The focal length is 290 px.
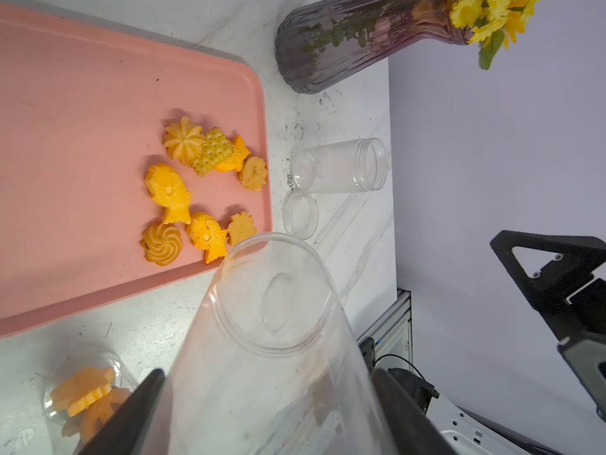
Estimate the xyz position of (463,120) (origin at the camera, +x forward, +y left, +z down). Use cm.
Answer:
(64.9, -32.9, -20.9)

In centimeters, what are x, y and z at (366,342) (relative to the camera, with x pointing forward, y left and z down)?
(64.7, -12.9, 22.7)

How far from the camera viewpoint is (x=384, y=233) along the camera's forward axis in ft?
2.27

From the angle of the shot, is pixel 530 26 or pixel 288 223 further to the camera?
pixel 530 26

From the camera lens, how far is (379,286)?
69.0cm

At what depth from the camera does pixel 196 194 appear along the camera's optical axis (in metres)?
0.32

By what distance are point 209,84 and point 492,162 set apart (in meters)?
0.58

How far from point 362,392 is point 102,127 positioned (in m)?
0.28

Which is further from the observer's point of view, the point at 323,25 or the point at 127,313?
the point at 323,25

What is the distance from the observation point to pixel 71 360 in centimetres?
23.7

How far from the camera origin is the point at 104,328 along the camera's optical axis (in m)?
0.26

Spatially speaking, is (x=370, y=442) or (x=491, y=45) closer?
(x=370, y=442)

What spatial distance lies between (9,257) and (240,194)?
22.6cm

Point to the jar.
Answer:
(267,347)

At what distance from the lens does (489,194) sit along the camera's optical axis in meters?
0.65

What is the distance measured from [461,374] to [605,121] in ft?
1.89

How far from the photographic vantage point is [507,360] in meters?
0.72

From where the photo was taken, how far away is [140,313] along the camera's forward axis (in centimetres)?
28.1
